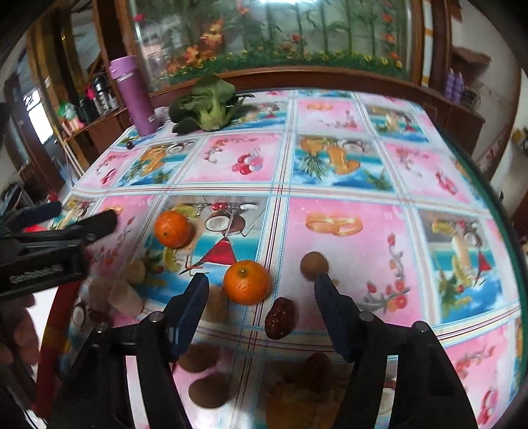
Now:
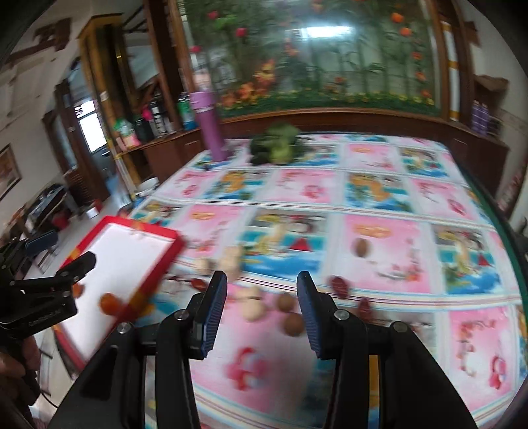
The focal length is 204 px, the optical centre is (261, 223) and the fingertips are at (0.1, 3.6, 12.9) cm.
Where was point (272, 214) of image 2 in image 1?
[186, 204]
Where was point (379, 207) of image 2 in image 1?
[343, 184]
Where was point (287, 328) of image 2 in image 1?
[193, 398]
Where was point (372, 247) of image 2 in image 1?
[332, 253]
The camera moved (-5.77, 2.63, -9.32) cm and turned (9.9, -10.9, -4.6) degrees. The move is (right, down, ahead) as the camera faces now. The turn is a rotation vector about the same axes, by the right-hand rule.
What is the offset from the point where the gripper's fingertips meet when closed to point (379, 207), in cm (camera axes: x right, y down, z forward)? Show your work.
In image 1: (343, 184)
Lens distortion: significant, but it mostly cancels in the depth
Without the rotation = (343, 184) rotated by (-9.9, 10.9, 4.6) degrees = (392, 227)
Disparity in y = 227 - 207 = 20 px
Pixels from centre = 227 - 223 = 4 px
Depth = (focal length * move down - pixels from centre * move ahead) / disparity = (204 * 2.63 - 4 * (-9.32)) / 20 = (536.52 - (-37.28)) / 20 = 573.8 / 20 = 28.7 cm
Right of the camera: about 19.0 cm
Down from the camera: about -2.5 cm
Offset = (right, down, depth) - fingertips = (19.0, -2.5, 28.7) - (0.1, 3.6, 12.9) = (18.9, -6.1, 15.8) cm
Between the fingers? no
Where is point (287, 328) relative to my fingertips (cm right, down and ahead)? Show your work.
In image 1: (193, 398)
Lens distortion: too large to triangulate
Depth: about 17.4 cm
Right of the camera: about 2.4 cm
Down from the camera: about 10.0 cm
Offset = (right, down, depth) - fingertips = (2.4, 10.0, 17.4) - (0.1, 3.6, 12.9) = (2.3, 6.4, 4.5) cm
Between the fingers? no
